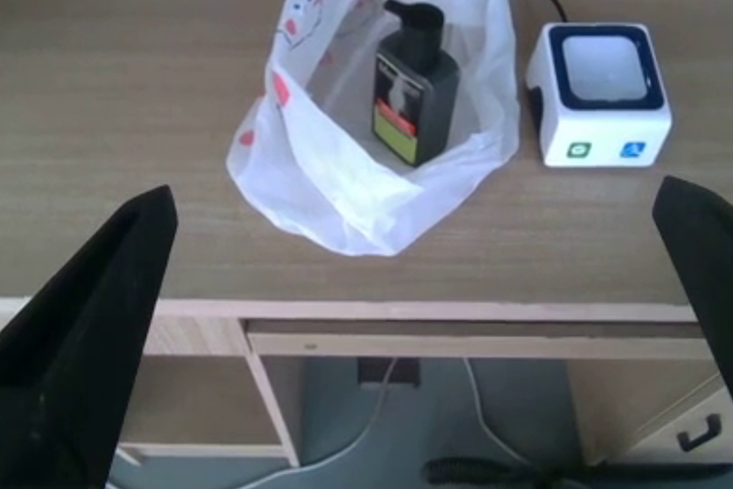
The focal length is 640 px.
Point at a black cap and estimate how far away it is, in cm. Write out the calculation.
Position in the image: (420, 42)
Endpoints: (408, 67), (415, 5)
Size in pixels = sqrt((415 - 408)^2 + (67 - 5)^2) = 62 px
True size: about 4.0 cm
Distance = focal length * true size / size in pixels = 640 * 4.0 / 62 = 41.3 cm
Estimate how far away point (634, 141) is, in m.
0.49
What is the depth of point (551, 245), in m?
0.47
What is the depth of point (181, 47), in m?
0.59
